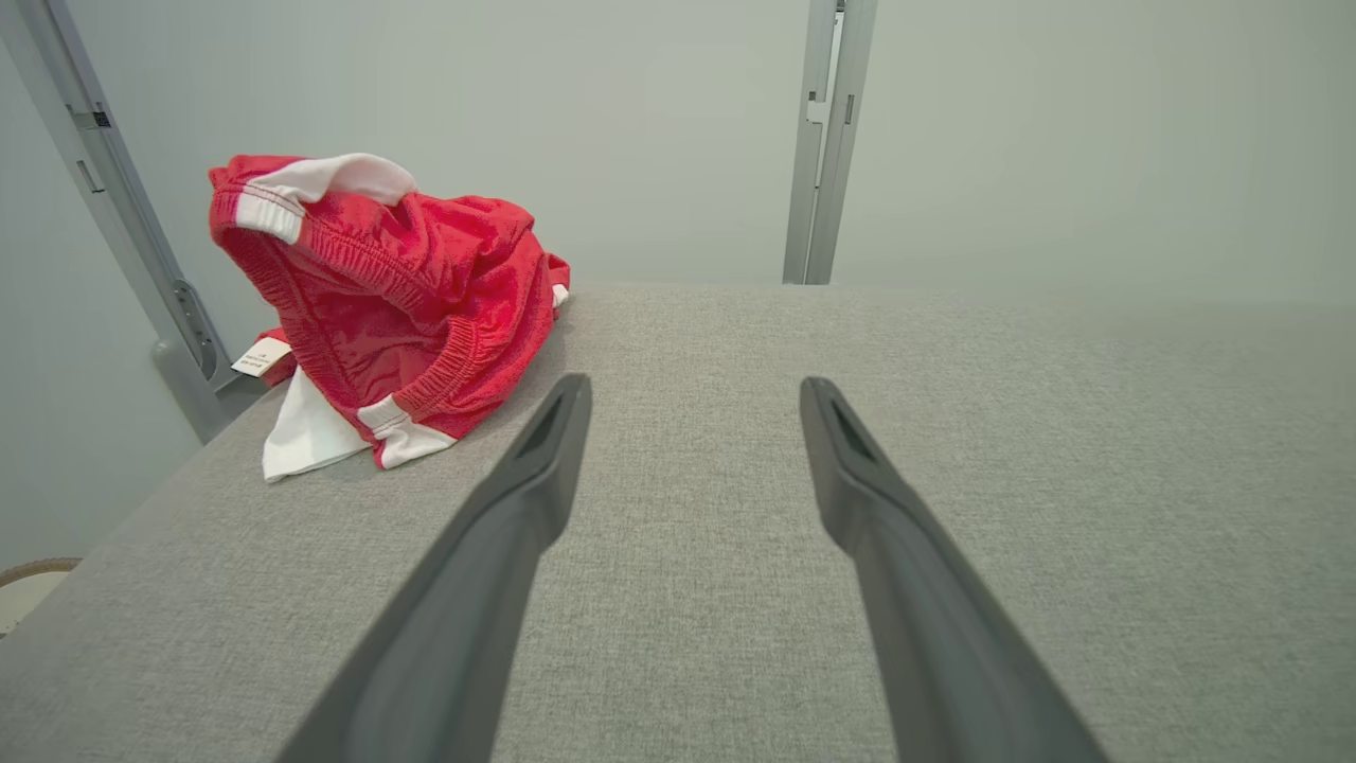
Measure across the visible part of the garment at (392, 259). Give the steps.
Real span ≈ 15.5 cm
Edge pixels: (360, 154), (449, 445)
Apparent span = sqrt((449 - 360)^2 + (445 - 154)^2) = 304 px
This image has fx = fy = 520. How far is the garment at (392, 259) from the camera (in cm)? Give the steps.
Depth = focal length * real span / apparent span = 520 * 15.5 / 304 = 26.5 cm
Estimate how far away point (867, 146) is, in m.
0.685
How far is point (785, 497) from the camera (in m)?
0.243
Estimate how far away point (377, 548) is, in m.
0.226
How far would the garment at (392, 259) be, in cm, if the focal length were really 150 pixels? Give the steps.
Depth = focal length * real span / apparent span = 150 * 15.5 / 304 = 7.6 cm
